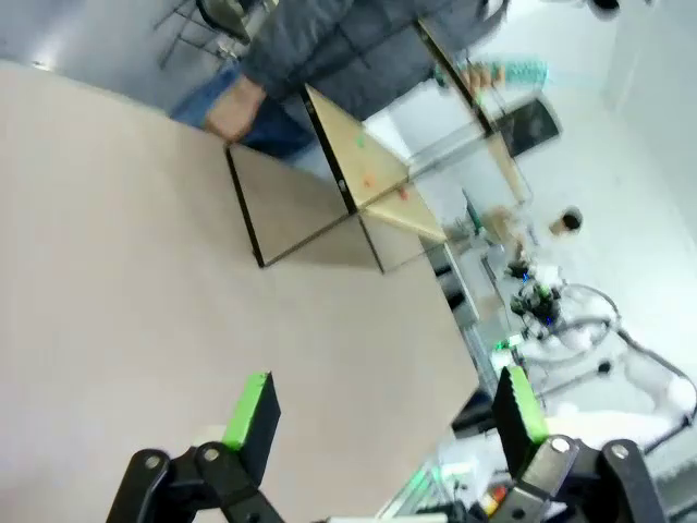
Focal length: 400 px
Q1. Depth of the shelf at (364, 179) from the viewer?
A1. 518 mm.

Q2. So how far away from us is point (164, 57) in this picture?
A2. Estimated at 1751 mm.

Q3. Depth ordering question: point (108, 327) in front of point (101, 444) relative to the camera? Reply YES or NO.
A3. NO

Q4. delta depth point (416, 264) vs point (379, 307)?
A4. Roughly 317 mm.

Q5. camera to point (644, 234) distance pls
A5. Its depth is about 2942 mm.

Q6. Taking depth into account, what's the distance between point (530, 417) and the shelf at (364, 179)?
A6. The distance is about 445 mm.

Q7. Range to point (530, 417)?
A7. Roughly 106 mm.

